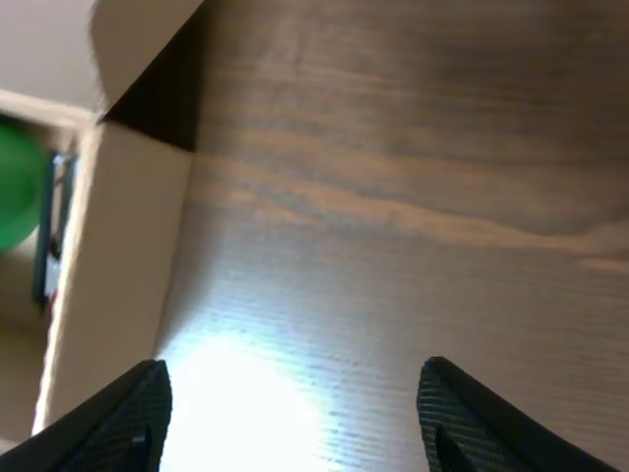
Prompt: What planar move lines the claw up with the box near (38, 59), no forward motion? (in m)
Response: left: 0.091 m, up: 0.065 m

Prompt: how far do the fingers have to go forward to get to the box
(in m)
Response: about 0.090 m

